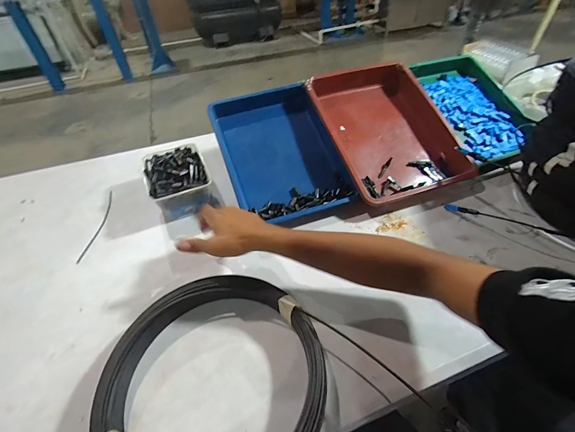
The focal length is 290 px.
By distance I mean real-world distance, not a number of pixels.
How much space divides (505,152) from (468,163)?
14.0cm

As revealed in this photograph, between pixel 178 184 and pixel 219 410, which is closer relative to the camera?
pixel 219 410

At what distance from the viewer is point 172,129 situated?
7.950 ft

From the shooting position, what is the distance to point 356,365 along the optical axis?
0.38 meters

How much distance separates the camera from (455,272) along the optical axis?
325mm

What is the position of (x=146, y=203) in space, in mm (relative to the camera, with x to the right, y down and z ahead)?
(-301, -26, 622)

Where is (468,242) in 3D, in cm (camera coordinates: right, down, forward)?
(32.1, 4.7, 51.7)

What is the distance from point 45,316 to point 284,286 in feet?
1.20

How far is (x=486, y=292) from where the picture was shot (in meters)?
0.27

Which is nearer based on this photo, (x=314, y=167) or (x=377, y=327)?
(x=377, y=327)

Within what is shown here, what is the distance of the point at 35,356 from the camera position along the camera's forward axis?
404 millimetres

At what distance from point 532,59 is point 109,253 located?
105.0 cm

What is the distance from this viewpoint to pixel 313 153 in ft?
2.20

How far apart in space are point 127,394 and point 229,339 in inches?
5.34

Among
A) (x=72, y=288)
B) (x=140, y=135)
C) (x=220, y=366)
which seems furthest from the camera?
(x=140, y=135)

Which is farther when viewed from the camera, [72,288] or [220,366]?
[72,288]

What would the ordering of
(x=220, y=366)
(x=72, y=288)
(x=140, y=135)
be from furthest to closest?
(x=140, y=135) > (x=72, y=288) > (x=220, y=366)

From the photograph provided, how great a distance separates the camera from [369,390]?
0.36 m

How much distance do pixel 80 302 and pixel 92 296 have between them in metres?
0.02

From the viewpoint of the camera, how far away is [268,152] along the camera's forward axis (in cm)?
64.8

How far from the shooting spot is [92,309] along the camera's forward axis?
17.67 inches

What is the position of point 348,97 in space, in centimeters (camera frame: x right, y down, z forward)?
(14.7, -28.7, 70.4)

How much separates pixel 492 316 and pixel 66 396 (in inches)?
19.81
